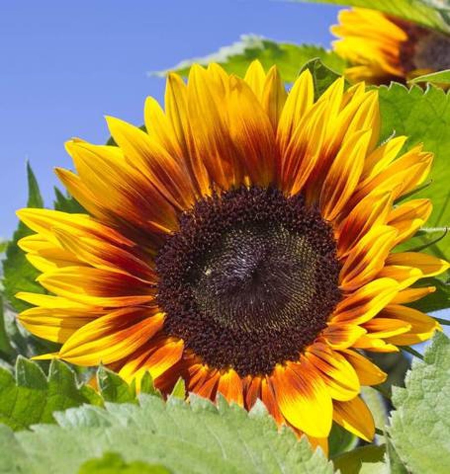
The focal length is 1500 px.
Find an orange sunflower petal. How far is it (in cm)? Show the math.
Pixel: (303, 398)
Endpoints: (286, 364), (325, 436)
Size in the image = √((325 - 286)² + (436 - 364)²) = 82 px
Physical size ≈ 2.9 cm
Depth = focal length · physical size / size in the image = 1500 · 2.9 / 82 = 53.0 cm
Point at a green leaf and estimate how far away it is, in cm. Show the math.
Pixel: (266, 55)
Endpoints: (153, 73), (341, 58)
Size in the image = √((341 - 153)² + (73 - 58)²) = 189 px
Physical size ≈ 9.6 cm
Depth = focal length · physical size / size in the image = 1500 · 9.6 / 189 = 76.2 cm
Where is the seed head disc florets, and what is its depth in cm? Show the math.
Pixel: (248, 279)
Endpoints: (194, 352), (303, 200)
Size in the image = √((303 - 194)² + (352 - 200)²) = 187 px
Physical size ≈ 7.3 cm
Depth = focal length · physical size / size in the image = 1500 · 7.3 / 187 = 58.6 cm
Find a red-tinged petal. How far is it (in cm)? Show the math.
Pixel: (111, 337)
Endpoints: (60, 357), (163, 316)
Size in the image = √((163 - 60)² + (357 - 316)²) = 111 px
Physical size ≈ 4.2 cm
Depth = focal length · physical size / size in the image = 1500 · 4.2 / 111 = 56.8 cm
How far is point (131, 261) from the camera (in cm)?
59.2
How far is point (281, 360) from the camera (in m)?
0.561
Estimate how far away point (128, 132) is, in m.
0.567
